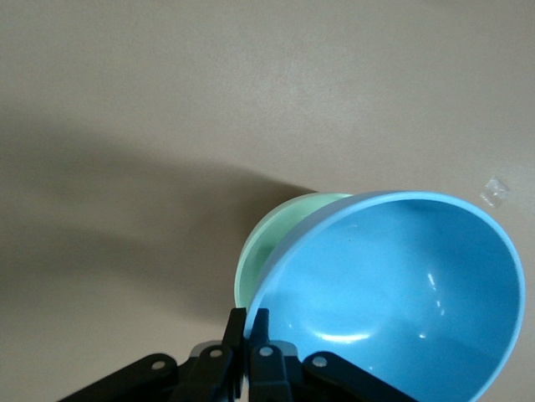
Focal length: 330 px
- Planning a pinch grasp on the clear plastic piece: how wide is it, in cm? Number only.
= 2.4
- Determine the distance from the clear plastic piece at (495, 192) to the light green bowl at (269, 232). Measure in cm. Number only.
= 24.7
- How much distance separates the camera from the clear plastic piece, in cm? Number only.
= 31.4
